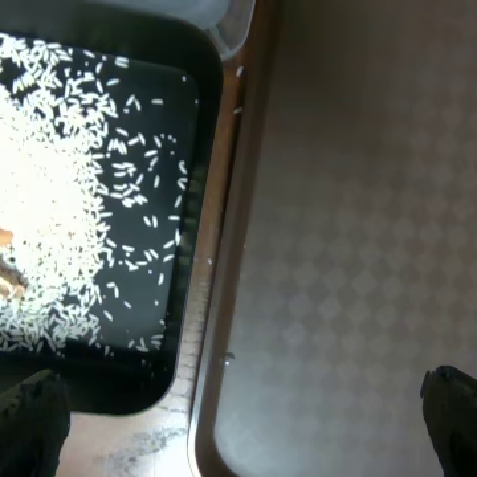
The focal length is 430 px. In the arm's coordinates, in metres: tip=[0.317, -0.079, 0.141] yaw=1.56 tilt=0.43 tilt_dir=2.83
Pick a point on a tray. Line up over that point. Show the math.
Tray: at (117, 375)
Spot straight below the gripper: (205, 287)
Gap right in the image: about -0.048 m
Gap up in the image: about -0.048 m
Image right, in the arm's axes = (cos(yaw), sin(yaw)) = (cos(1.56), sin(1.56)) = (0.011, 1.000)
Image up, in the arm's axes = (-sin(yaw), cos(yaw)) = (-1.000, 0.011)
Move = gap right * image right + gap up * image up = -0.048 * (0.011, 1.000) + (-0.048) * (-1.000, 0.011) = (0.047, -0.049) m
Target = tip + move = (0.317, -0.079) + (0.047, -0.049) = (0.364, -0.128) m
Distance to move = sqrt(0.047^2 + (-0.049)^2) = 0.068 m
Lined up before the move (within 0.02 m)? 0.068 >= 0.02, so no
